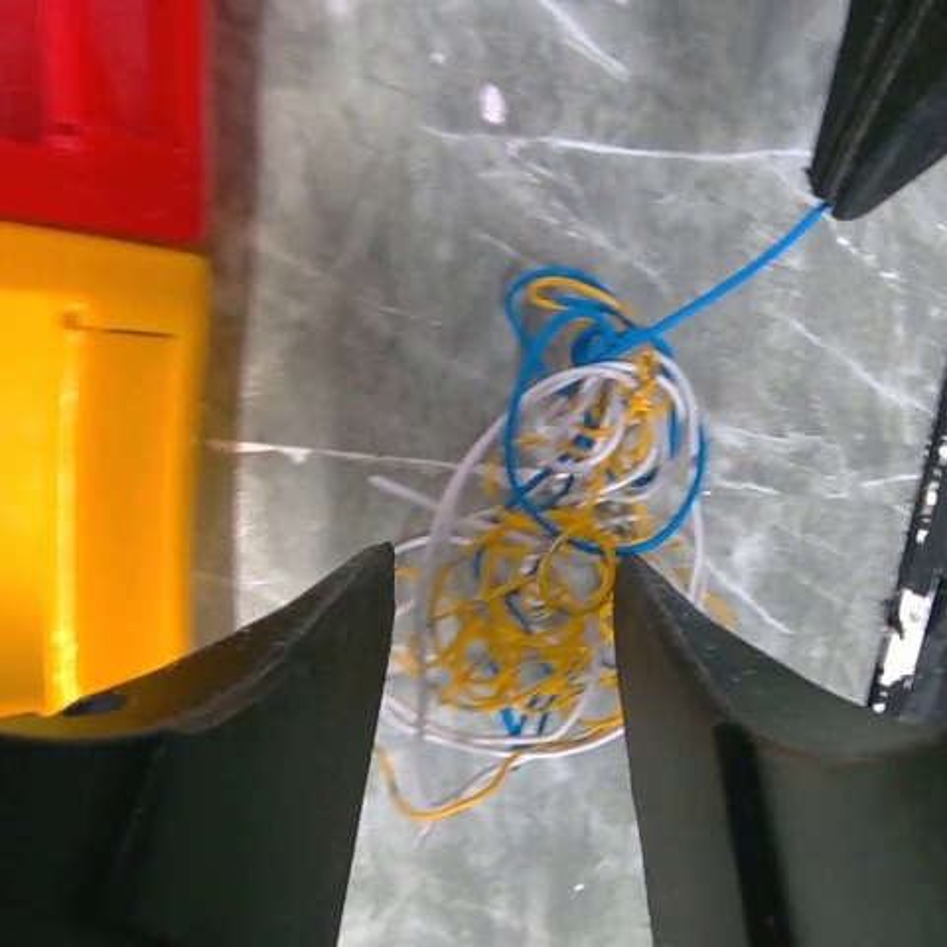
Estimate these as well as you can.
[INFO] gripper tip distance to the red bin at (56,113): 0.107 m
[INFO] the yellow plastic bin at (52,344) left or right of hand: left
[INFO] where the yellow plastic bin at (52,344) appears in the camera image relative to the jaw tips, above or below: above
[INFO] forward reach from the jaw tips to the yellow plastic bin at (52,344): 0.018 m
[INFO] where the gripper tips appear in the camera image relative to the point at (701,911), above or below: above
